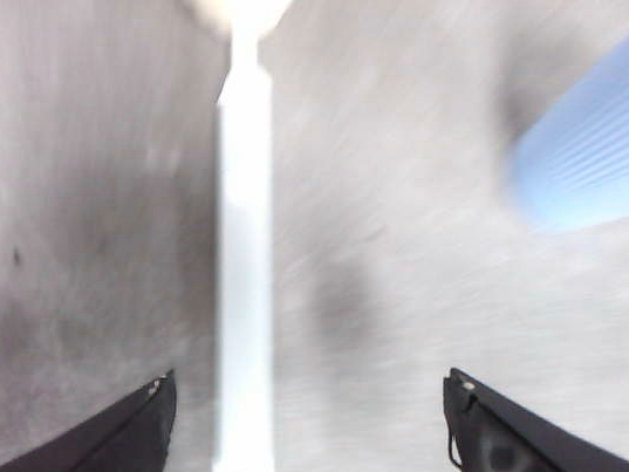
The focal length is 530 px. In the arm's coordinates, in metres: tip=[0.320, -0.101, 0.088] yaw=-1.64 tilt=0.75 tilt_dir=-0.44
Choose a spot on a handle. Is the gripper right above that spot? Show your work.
Handle: at (245, 294)
Where the gripper would land: (250, 414)
Offset right in the image ≈ -0.003 m
Offset up in the image ≈ 0.047 m
Image right, in the arm's axes = (cos(yaw), sin(yaw)) = (cos(-1.64), sin(-1.64)) = (-0.069, -0.998)
Image up, in the arm's axes = (-sin(yaw), cos(yaw)) = (0.998, -0.069)
Move = offset right × image right + offset up × image up = -0.003 × (-0.069, -0.998) + 0.047 × (0.998, -0.069) = (0.047, 0.000) m
Goal = tip + move = (0.320, -0.101) + (0.047, 0.000) = (0.367, -0.101) m
Distance to move = √(0.047² + 0.000²) = 0.047 m
Lined up (within 0.02 m)? 0.047 ≥ 0.02, so no
